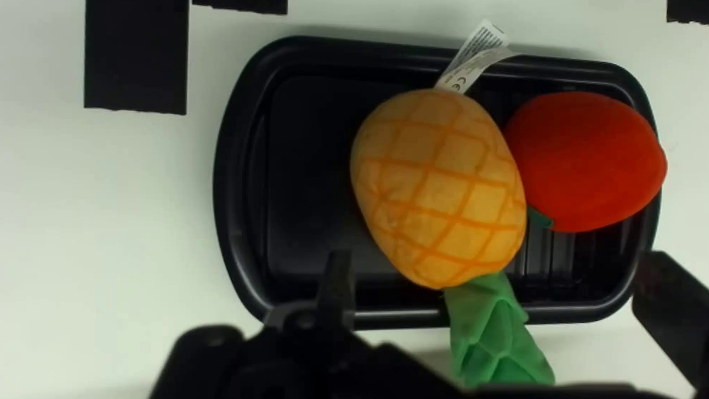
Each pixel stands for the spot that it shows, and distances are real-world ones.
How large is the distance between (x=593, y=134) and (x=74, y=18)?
272mm

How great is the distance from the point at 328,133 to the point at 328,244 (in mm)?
65

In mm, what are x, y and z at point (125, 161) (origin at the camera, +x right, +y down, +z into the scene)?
(-124, -21, 292)

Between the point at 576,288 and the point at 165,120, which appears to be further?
the point at 576,288

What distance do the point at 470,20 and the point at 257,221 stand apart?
173 mm

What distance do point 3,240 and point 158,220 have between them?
0.077 metres

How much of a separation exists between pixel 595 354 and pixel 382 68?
0.791 ft

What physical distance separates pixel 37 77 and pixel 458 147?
22.0 centimetres

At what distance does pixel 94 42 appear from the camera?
0.931ft

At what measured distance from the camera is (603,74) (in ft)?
0.959

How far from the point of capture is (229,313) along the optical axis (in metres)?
0.309

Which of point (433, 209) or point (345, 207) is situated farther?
point (345, 207)

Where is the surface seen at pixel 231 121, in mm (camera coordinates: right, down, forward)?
(-62, -40, 270)

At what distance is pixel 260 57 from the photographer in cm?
27.0

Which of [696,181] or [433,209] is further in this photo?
[696,181]

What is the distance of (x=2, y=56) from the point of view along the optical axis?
279 mm

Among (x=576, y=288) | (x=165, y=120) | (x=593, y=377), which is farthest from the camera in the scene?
(x=593, y=377)

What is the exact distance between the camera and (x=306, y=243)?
0.305m

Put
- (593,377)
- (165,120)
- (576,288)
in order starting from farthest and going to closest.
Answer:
(593,377)
(576,288)
(165,120)

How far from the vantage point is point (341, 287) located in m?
0.133

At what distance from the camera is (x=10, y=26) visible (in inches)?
10.95

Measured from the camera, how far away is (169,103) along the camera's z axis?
29.2cm

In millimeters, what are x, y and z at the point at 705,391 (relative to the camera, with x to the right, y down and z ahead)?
(58, 32, 82)
